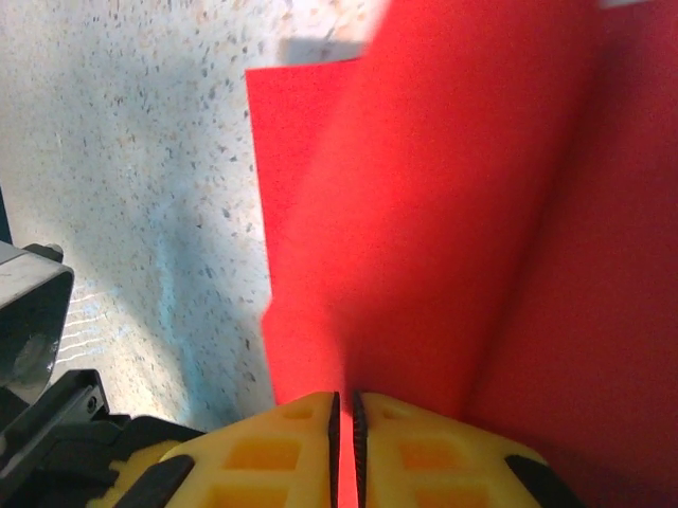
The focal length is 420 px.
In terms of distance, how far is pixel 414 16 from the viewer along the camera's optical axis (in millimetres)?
63

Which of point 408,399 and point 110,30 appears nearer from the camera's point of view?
point 408,399

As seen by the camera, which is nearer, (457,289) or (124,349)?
(457,289)

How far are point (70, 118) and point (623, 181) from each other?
0.270 metres

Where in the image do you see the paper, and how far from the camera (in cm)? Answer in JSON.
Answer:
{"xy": [445, 212], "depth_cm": 6.4}

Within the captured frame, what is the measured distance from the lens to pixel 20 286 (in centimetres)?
8.7

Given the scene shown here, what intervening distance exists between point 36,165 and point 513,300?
0.385 meters

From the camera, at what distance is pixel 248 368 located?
137 millimetres

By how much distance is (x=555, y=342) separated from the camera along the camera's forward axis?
0.197 ft

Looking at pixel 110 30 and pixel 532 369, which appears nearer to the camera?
pixel 532 369

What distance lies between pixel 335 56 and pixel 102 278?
22.3cm

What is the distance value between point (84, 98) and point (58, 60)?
1.70 inches

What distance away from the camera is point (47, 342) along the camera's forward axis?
0.353 feet

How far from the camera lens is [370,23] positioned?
3.03 inches

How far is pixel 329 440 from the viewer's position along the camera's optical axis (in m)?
0.074

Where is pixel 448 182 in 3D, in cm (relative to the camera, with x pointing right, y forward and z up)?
(1.6, 6.3, 1.1)

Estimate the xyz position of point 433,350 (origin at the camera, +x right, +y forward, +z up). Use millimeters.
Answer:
(16, 72, -16)

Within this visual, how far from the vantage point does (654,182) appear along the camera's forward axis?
2.02 inches
